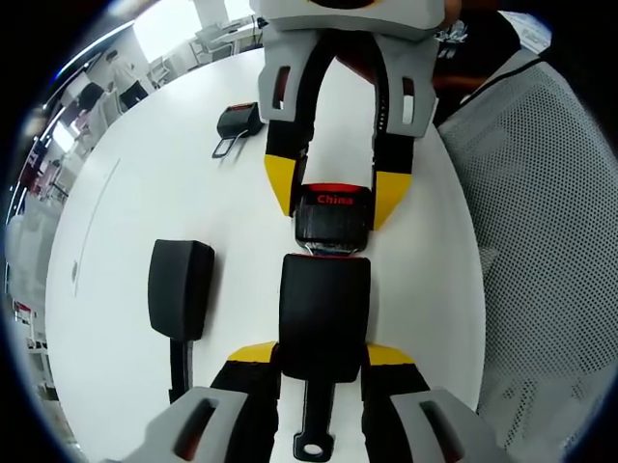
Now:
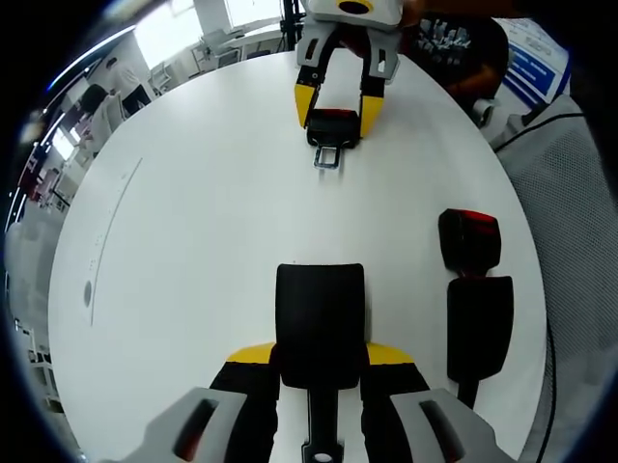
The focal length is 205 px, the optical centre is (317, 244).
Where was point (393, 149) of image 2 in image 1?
hidden
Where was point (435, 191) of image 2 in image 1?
[325, 166]
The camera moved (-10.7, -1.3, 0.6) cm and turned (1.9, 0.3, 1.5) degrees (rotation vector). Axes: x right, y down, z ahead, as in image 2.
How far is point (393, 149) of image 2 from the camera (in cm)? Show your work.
Same point in image 1: hidden, so can't triangulate
Depth: about 18.8 cm
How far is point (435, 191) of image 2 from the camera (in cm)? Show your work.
Same point in image 1: (325, 166)
Lens distortion: too large to triangulate
Depth: about 16.6 cm
